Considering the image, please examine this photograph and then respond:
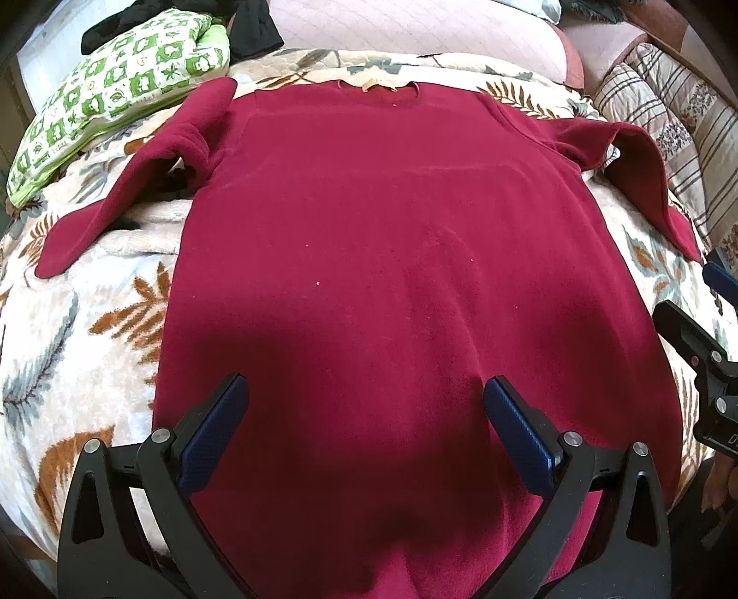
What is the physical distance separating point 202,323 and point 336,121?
224 millimetres

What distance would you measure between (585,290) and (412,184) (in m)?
0.149

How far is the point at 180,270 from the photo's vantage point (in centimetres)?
15.4

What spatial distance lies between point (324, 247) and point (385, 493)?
137mm

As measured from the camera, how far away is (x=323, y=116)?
0.247m

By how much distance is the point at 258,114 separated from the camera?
24.5cm

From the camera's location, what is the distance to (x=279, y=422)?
0.123 meters

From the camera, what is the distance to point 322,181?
0.195 metres

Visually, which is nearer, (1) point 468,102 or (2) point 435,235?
(2) point 435,235

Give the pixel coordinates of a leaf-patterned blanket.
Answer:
[82,322]

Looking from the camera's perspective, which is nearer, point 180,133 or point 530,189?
point 180,133

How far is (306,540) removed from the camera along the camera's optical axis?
0.314 ft

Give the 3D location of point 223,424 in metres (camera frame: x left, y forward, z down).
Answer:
(0.053, 0.090, 0.045)

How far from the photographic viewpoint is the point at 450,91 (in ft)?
0.980

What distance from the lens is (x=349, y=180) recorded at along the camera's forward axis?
19.5 centimetres

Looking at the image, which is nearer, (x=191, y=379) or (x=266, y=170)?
(x=191, y=379)

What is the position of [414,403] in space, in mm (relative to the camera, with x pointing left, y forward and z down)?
(-23, 129, 48)

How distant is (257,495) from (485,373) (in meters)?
0.130
